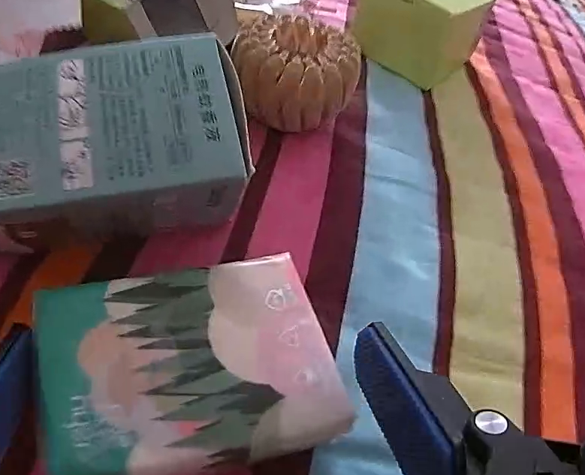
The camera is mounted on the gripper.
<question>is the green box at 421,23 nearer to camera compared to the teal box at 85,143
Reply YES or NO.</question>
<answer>NO</answer>
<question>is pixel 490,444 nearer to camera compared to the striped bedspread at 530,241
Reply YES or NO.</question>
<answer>YES</answer>
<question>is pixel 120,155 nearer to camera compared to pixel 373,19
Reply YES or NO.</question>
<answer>YES</answer>
